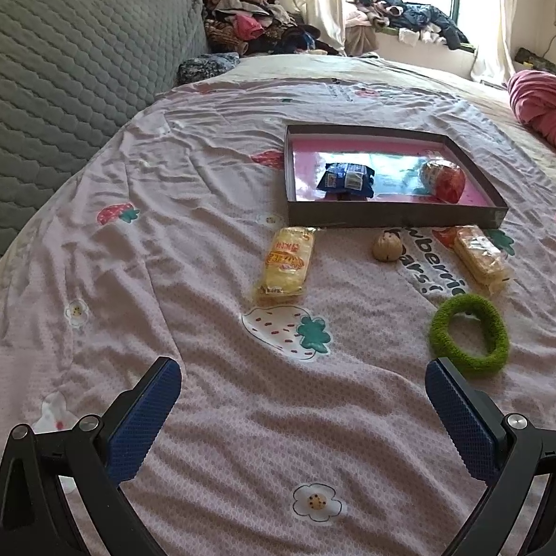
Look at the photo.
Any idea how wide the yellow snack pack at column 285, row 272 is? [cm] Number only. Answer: 3.8
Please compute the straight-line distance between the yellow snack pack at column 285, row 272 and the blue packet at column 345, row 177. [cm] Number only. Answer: 16.9
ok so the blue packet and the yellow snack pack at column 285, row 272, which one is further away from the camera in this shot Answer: blue packet
